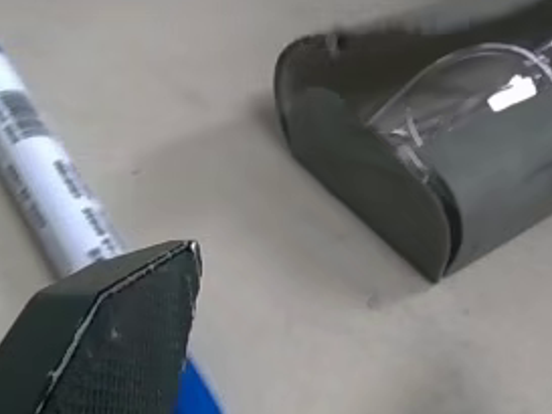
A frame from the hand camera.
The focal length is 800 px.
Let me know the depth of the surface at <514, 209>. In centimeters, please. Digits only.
15.0
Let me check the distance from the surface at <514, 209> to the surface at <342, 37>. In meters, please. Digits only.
0.053
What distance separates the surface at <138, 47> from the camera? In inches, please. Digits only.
7.7
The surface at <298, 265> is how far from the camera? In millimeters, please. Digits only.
148
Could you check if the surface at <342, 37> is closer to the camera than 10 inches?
yep
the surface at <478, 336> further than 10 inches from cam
nope
